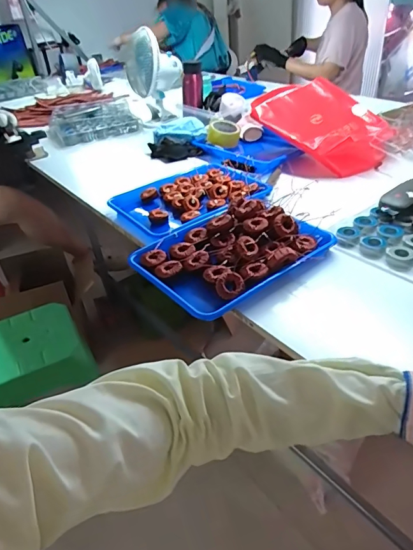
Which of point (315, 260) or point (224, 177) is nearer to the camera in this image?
point (315, 260)

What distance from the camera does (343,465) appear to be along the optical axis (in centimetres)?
104.8

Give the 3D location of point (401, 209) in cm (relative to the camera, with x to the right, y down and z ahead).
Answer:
(38.4, -12.9, 81.5)

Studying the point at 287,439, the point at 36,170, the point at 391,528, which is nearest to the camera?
the point at 287,439

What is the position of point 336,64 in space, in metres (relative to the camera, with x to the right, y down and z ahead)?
(0.544, -0.880, 1.730)

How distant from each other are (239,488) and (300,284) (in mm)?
726

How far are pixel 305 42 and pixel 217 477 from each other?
2.020 meters

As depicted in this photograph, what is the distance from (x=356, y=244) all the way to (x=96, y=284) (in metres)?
1.240

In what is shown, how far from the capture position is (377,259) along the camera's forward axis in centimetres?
75.0

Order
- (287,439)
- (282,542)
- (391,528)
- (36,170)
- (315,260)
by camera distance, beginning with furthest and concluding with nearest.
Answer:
(36,170)
(282,542)
(391,528)
(315,260)
(287,439)

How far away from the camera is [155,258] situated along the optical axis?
30.27 inches

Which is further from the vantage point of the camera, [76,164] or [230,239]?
[76,164]

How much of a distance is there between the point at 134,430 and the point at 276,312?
436 millimetres

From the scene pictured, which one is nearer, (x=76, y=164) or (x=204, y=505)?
(x=204, y=505)

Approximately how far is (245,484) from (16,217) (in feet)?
3.959

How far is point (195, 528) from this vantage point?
114.1 centimetres

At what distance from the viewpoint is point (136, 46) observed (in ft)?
4.558

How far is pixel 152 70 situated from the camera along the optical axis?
1436 millimetres

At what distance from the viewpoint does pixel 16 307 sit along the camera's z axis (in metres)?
1.352

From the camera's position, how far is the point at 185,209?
93.0cm

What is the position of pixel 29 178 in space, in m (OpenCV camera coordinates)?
(-0.628, -0.343, 1.470)

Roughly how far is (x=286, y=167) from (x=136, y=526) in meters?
1.071

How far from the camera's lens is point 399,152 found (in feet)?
3.316
